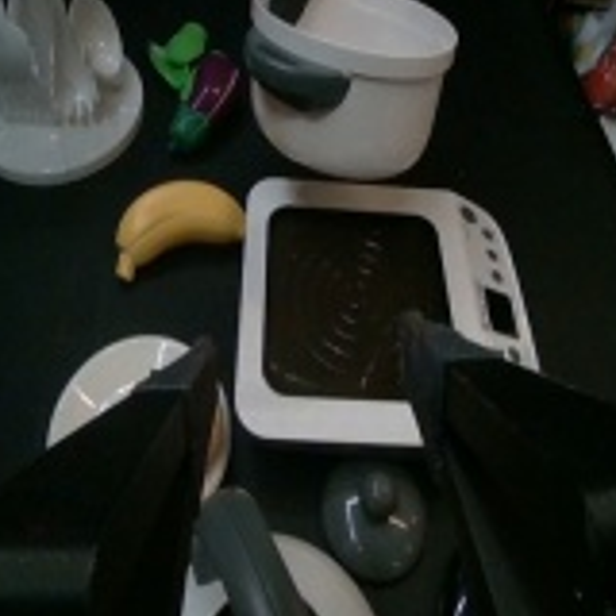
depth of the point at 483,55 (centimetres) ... 62.2
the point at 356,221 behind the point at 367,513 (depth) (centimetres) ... 10.0
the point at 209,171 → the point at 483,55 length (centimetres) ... 31.2
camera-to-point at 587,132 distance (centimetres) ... 57.3
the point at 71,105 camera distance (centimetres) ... 48.5
